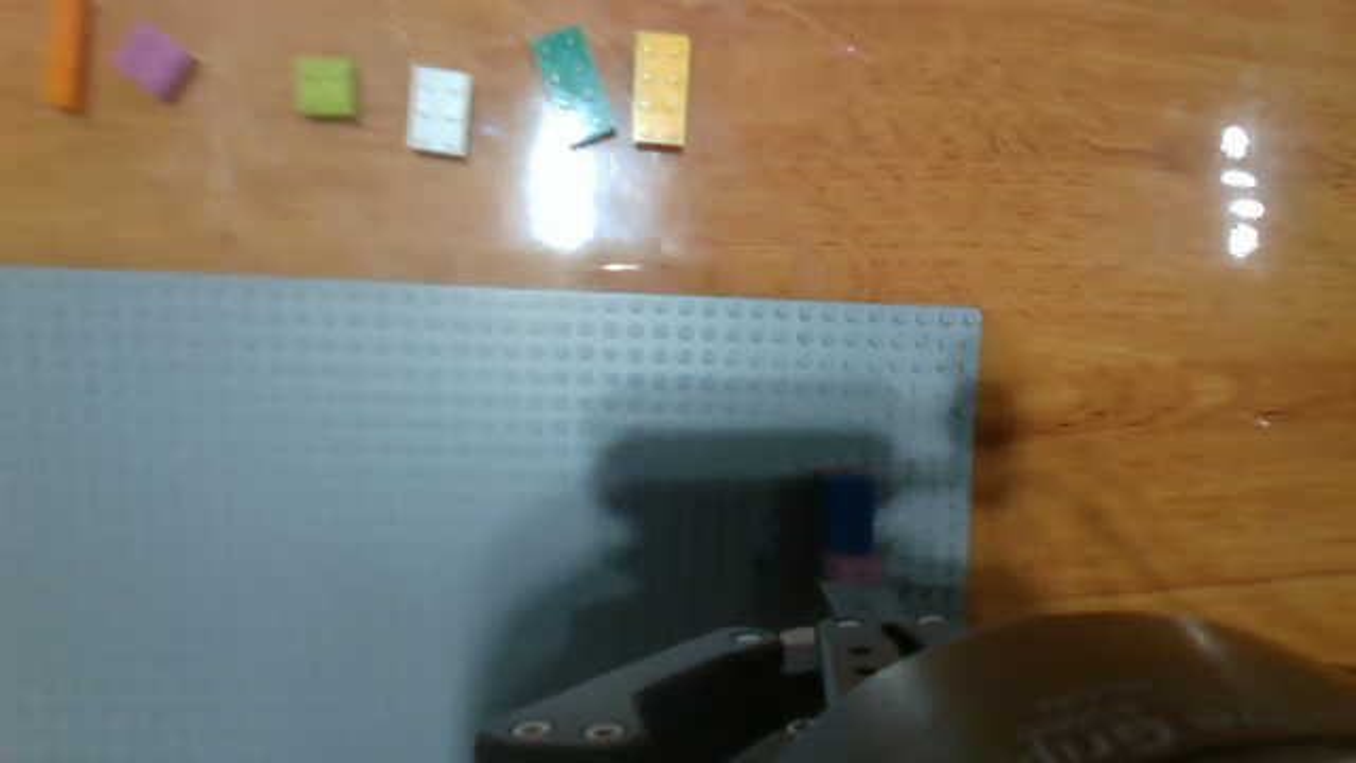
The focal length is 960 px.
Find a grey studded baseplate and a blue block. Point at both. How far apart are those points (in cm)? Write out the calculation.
Grey studded baseplate: pixel (384, 499), depth: about 30.7 cm
Blue block: pixel (844, 488), depth: about 30.1 cm
Gap in the image plane: about 14.6 cm
Depth gap = 30.7 - 30.1 = 0.6 cm
Total distance = sqrt(gap in the image plane^2 + depth gap^2) = sqrt(14.6^2 + 0.6^2) = 14.6 cm
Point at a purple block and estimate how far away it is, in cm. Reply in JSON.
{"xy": [153, 60], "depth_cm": 27.9}
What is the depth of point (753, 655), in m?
0.13
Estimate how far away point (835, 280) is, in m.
0.32
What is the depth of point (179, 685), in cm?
30.7
